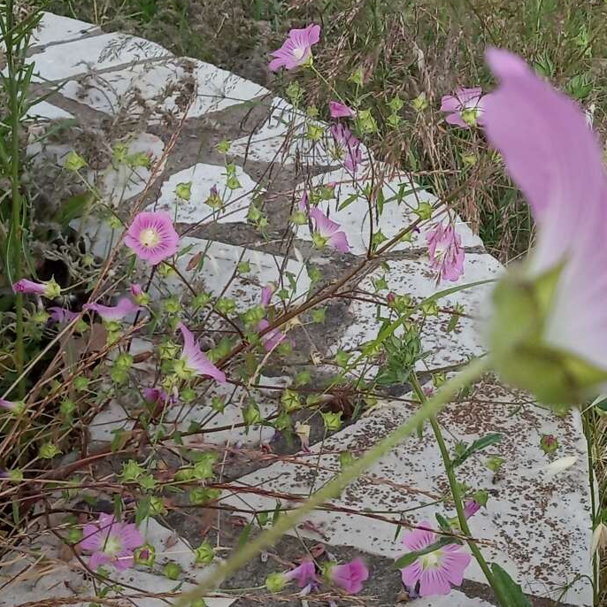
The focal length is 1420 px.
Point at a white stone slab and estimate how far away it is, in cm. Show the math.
Pixel: (420, 487)
Edges: (240, 480), (587, 498)
Apparent size = sqrt((587 - 240)**2 + (498 - 480)**2) = 347 px
True size ~ 33.0 cm
Depth = focal length * true size / apparent size = 1420 * 33.0 / 347 = 135.0 cm
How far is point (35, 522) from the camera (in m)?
1.310
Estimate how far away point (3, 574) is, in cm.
125.6
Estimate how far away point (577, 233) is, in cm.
39.8
